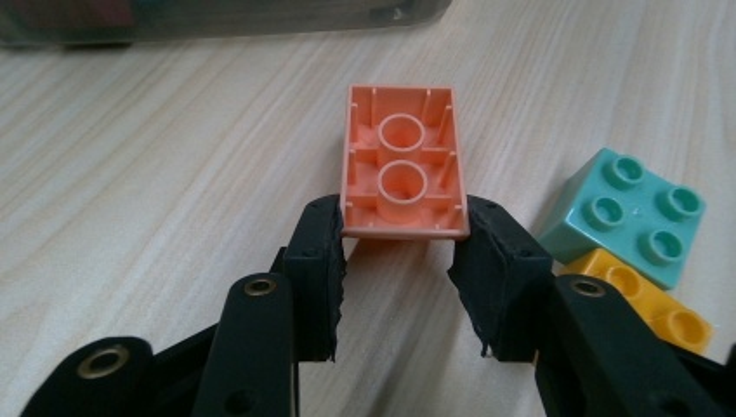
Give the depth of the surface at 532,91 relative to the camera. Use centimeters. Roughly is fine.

15

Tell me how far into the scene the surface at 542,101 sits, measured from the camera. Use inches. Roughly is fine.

6

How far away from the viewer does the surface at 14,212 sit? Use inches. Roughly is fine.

5

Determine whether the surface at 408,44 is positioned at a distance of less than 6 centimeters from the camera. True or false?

False.

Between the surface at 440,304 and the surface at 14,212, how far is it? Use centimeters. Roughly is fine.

14

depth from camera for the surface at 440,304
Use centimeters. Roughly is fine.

11

